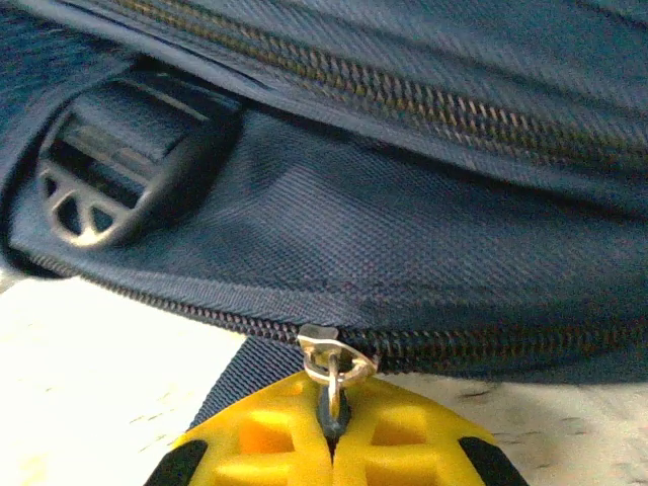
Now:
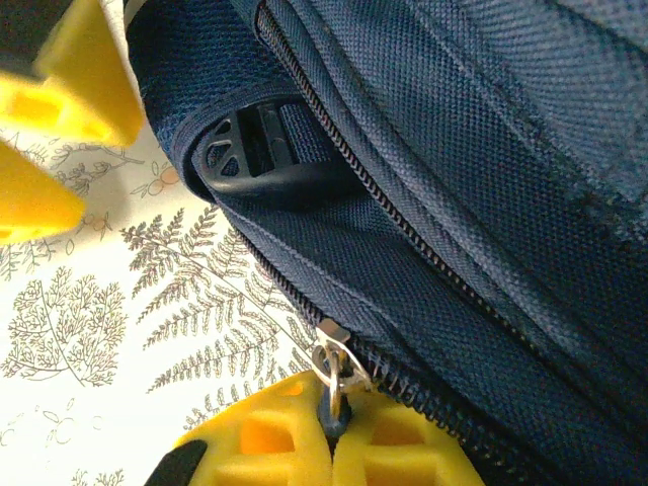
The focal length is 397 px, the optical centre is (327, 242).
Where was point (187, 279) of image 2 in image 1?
out of view
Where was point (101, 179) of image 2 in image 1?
out of view
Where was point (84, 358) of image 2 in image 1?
out of view
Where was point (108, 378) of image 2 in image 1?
out of view
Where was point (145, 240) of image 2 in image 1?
out of view
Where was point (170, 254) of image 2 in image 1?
out of view
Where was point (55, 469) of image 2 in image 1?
out of view
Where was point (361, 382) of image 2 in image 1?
moved
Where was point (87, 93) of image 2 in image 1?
out of view
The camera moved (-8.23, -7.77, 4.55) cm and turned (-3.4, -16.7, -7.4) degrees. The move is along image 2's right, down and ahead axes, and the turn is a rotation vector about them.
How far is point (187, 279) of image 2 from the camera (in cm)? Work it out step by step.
Same point in image 1: out of view, so can't triangulate
Depth ≈ 17.2 cm
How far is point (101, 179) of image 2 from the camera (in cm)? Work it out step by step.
Same point in image 1: out of view, so can't triangulate
Depth ≈ 21.5 cm
